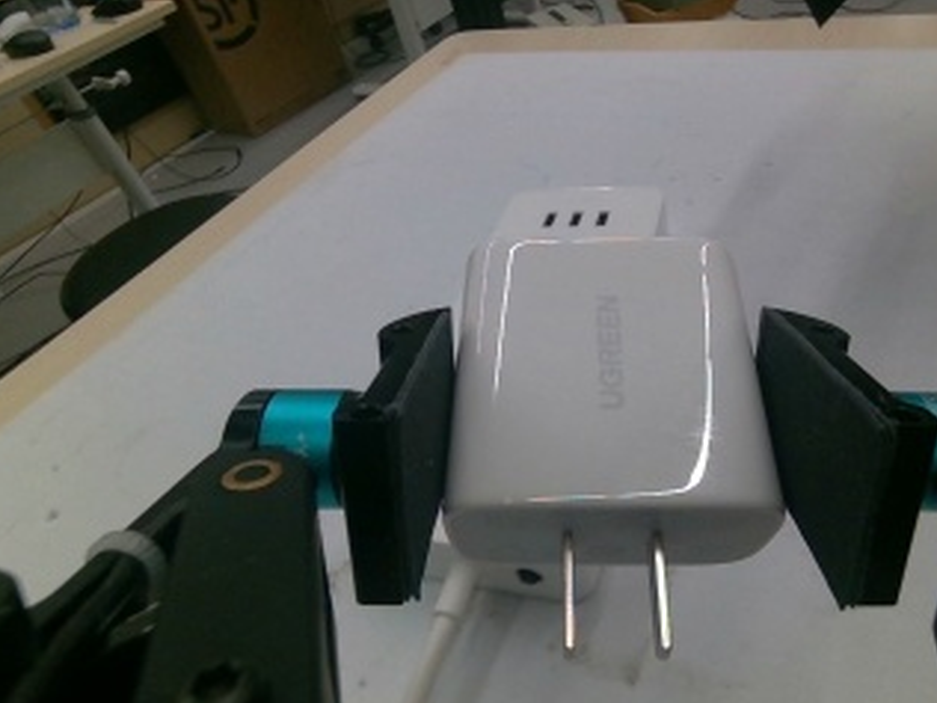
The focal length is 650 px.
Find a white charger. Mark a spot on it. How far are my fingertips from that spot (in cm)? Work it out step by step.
Where the fingertips would meet: pixel (603, 395), depth ≈ 11.4 cm
White charger: pixel (612, 464), depth ≈ 8.4 cm
Ahead = object depth - fingertip depth = 8.4 - 11.4 = -3.0 cm
Right of the fingertips ≈ -0.1 cm
Down from the fingertips ≈ 0.7 cm
Straight-line distance = √(ahead² + right² + down²) = √((-3.0)² + (-0.1)² + 0.7²) = 3.1 cm
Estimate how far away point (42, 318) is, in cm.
177.8
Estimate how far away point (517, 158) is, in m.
0.466
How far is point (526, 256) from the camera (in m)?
0.109
